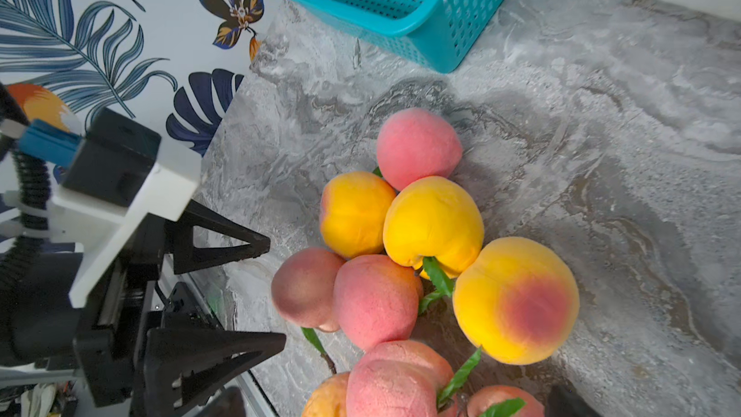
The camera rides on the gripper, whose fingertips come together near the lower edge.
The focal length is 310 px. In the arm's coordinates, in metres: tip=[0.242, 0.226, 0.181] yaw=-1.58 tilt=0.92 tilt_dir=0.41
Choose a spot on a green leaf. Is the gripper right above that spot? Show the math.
Green leaf: at (464, 370)
Where the gripper would land: (506, 371)
Gap right in the picture ≈ -0.014 m
Gap up in the picture ≈ 0.003 m
Picture right, in the arm's axes = (cos(yaw), sin(yaw)) = (cos(-1.58), sin(-1.58)) = (-0.009, -1.000)
Picture up, in the arm's axes = (-sin(yaw), cos(yaw)) = (1.000, -0.009)
Move = gap right × picture right + gap up × picture up = -0.014 × (-0.009, -1.000) + 0.003 × (1.000, -0.009) = (0.003, 0.014) m
Goal = tip + move = (0.242, 0.226) + (0.003, 0.014) = (0.245, 0.240) m
Length of the move = √(0.003² + 0.014²) = 0.014 m
Lined up (within 0.02 m)? 0.014 < 0.02, so yes
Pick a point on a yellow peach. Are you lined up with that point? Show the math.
Yellow peach: at (516, 291)
Where the gripper would land: (506, 371)
Gap right in the picture ≈ 0.025 m
Gap up in the picture ≈ 0.045 m
Picture right, in the arm's axes = (cos(yaw), sin(yaw)) = (cos(-1.58), sin(-1.58)) = (-0.009, -1.000)
Picture up, in the arm's axes = (-sin(yaw), cos(yaw)) = (1.000, -0.009)
Move = gap right × picture right + gap up × picture up = 0.025 × (-0.009, -1.000) + 0.045 × (1.000, -0.009) = (0.045, -0.025) m
Goal = tip + move = (0.242, 0.226) + (0.045, -0.025) = (0.287, 0.201) m
Length of the move = √(0.045² + (-0.025)²) = 0.051 m
Lined up (within 0.02 m)? 0.051 ≥ 0.02, so no
